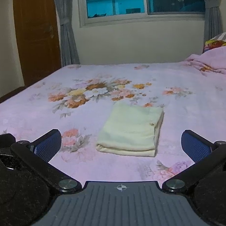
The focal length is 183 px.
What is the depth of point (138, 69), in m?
1.358
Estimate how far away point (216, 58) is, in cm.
103.5
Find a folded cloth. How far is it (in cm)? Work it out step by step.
Pixel: (131, 130)
Edges: (103, 126), (159, 133)
Apparent size = √((159 - 103)² + (133 - 126)²) = 56 px
Actual size ≈ 18.9 cm
Depth = focal length · actual size / apparent size = 183 · 18.9 / 56 = 61.8 cm
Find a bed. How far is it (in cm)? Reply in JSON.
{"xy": [195, 114], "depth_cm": 65.1}
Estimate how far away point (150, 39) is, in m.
2.122
